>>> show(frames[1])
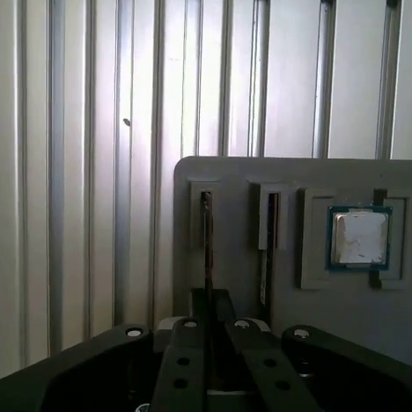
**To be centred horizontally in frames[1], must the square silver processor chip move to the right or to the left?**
left

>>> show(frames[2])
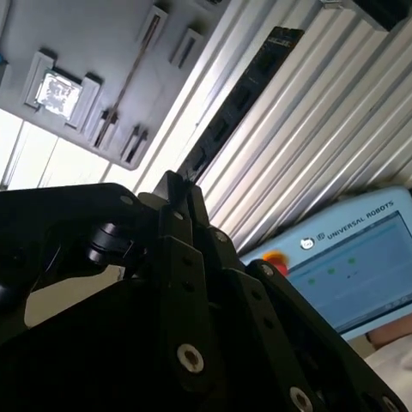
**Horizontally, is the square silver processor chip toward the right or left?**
left

